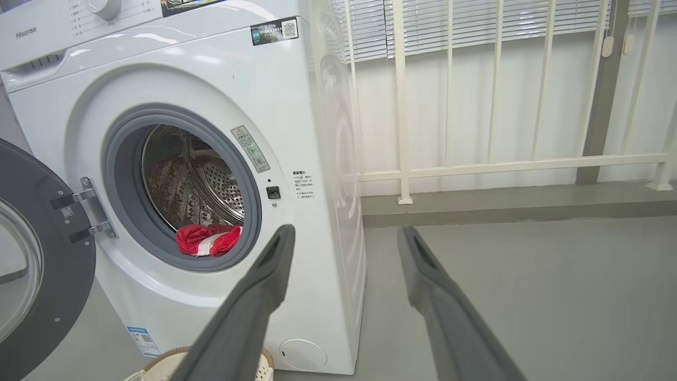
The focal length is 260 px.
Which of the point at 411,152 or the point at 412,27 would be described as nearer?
the point at 412,27

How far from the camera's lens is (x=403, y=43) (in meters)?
1.110

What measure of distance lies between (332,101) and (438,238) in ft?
2.853

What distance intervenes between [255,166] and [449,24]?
114.5cm

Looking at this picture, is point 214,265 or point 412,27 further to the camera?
point 412,27

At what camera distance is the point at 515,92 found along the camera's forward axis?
116.0 cm

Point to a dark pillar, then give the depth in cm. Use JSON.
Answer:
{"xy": [600, 90], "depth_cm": 105.6}

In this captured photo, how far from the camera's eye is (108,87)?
0.437 meters

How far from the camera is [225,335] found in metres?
0.061

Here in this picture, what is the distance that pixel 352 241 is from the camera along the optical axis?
2.176ft

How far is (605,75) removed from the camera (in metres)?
1.032

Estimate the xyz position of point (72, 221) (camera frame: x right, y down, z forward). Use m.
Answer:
(-0.518, 0.023, 0.498)

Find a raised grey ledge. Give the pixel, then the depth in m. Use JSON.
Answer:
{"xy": [502, 206], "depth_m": 1.192}

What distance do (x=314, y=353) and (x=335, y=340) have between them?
0.070m

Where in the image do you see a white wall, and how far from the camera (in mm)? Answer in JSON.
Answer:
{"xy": [529, 106], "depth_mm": 1166}

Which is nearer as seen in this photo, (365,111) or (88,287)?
(88,287)

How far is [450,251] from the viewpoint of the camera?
104.4 cm

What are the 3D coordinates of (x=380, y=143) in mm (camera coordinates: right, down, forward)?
(232, -350, 1352)

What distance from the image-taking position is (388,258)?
104.4 centimetres

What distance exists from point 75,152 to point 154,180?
0.780ft
